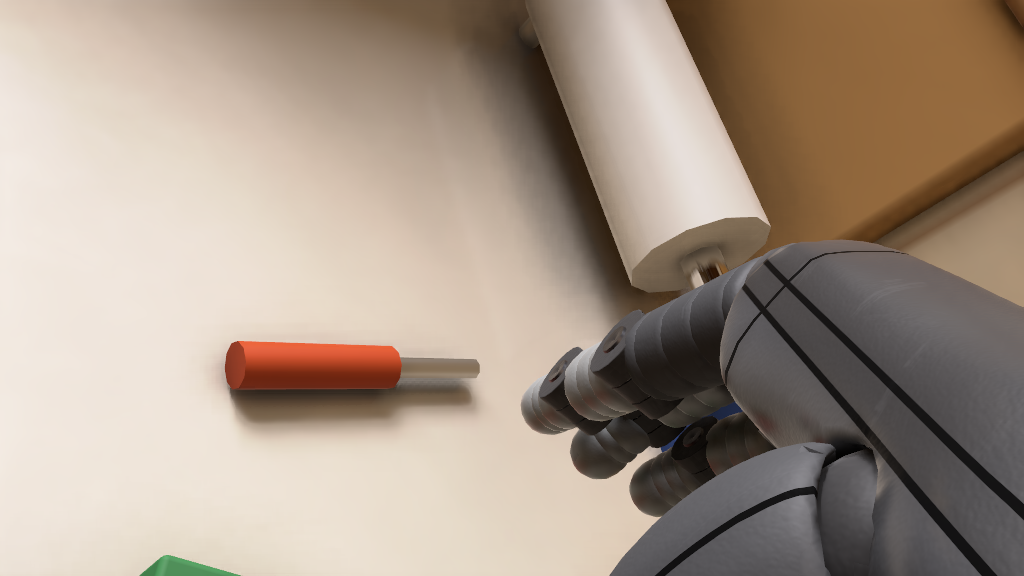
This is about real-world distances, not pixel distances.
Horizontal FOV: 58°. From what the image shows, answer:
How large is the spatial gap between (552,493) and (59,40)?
25.2cm

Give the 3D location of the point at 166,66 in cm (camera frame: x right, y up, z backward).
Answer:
(-13.4, 8.6, -35.6)

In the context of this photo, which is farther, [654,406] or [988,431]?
[654,406]

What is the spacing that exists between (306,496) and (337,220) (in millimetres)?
119

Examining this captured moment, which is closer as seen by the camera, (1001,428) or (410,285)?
(1001,428)

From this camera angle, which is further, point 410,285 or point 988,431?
point 410,285

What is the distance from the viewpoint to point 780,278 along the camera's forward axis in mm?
107

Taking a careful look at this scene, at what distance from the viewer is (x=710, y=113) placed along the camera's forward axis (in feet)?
1.43

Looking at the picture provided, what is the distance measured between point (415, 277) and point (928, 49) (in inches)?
10.34

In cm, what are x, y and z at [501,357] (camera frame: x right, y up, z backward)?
(-0.4, -3.0, -39.0)

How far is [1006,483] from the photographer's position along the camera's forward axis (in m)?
0.06

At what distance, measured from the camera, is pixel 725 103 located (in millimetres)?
514

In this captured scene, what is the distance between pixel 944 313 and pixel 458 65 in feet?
1.38

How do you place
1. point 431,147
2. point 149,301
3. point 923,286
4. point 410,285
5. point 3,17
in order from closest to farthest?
1. point 923,286
2. point 149,301
3. point 3,17
4. point 410,285
5. point 431,147

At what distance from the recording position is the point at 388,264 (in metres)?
0.38

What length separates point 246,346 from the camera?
29.7 centimetres

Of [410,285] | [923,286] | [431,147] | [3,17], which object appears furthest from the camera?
[431,147]

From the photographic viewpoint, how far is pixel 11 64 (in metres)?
0.31

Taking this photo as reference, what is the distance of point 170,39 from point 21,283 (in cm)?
13.1

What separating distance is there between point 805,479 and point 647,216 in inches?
13.57

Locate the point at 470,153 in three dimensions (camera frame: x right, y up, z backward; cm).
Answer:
(-2.0, 6.6, -44.8)

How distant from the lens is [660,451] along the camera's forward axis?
0.42m

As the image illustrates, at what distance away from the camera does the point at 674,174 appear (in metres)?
0.41
